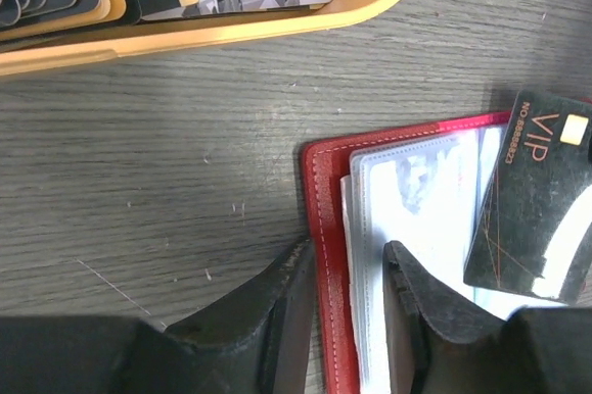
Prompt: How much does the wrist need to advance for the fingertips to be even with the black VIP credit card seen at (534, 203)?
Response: 3 centimetres

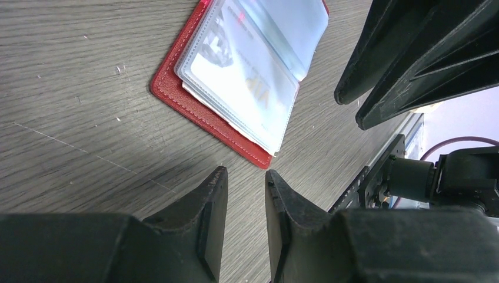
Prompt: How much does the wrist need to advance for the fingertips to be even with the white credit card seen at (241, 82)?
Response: 5 centimetres

